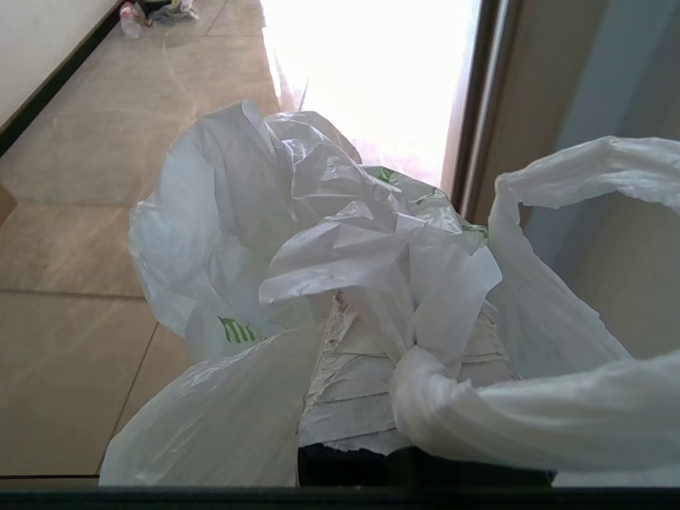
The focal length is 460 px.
- what is distance of the spot at 214,56 to the camera
(Unit: meters) Digits only.
= 1.503
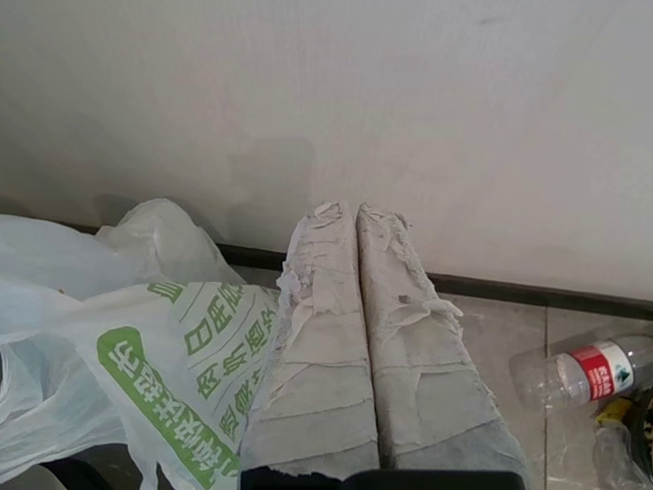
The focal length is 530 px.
- what is distance of the spot at 144,75 to the camera
(Unit: meters) Digits only.
= 0.379
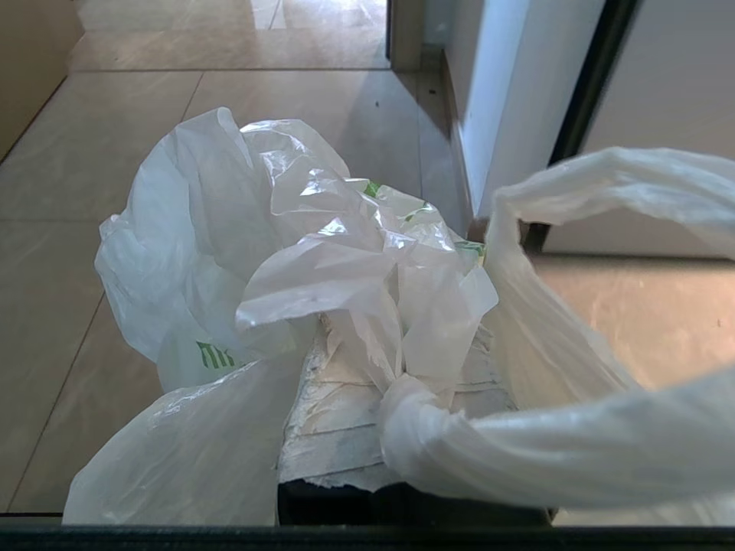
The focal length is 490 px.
- what is distance of the spot at 101,351 to the camera
(Unit: meters) Digits only.
= 0.838
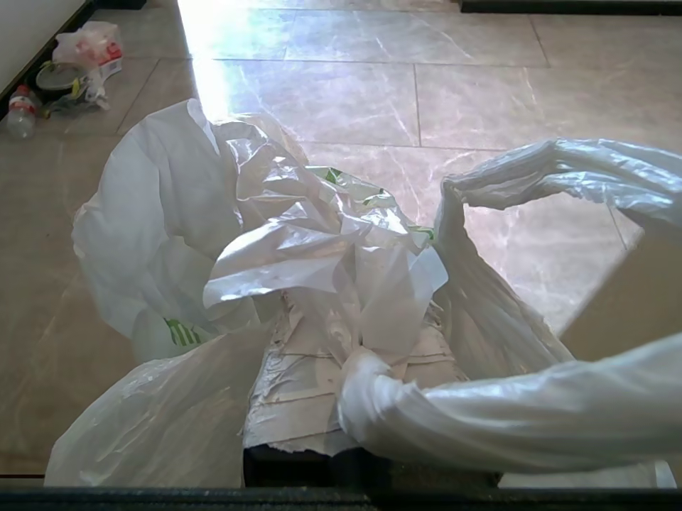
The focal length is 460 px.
- what is distance of the spot at 52,67 to the camera
(Unit: meters) Digits only.
= 1.261
